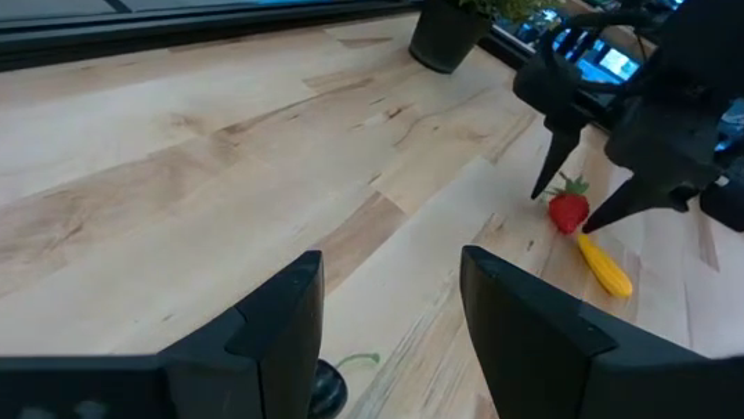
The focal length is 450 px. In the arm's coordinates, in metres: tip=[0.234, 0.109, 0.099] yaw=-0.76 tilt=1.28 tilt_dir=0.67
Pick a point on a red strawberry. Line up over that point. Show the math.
Red strawberry: at (567, 206)
Going straight down, the gripper lands: below the image
Gap right in the image ≈ 0.233 m
Gap up in the image ≈ 0.222 m
Image right, in the arm's axes = (cos(yaw), sin(yaw)) = (cos(-0.76), sin(-0.76)) = (0.725, -0.689)
Image up, in the arm's axes = (-sin(yaw), cos(yaw)) = (0.689, 0.725)
Move = gap right × image right + gap up × image up = 0.233 × (0.725, -0.689) + 0.222 × (0.689, 0.725) = (0.322, 0.000) m
New position = tip + move = (0.234, 0.109) + (0.322, 0.000) = (0.556, 0.109) m
Length of the move = √(0.322² + 0.000²) = 0.322 m
Lined up before moving (within 0.02 m)? 0.322 ≥ 0.02, so no
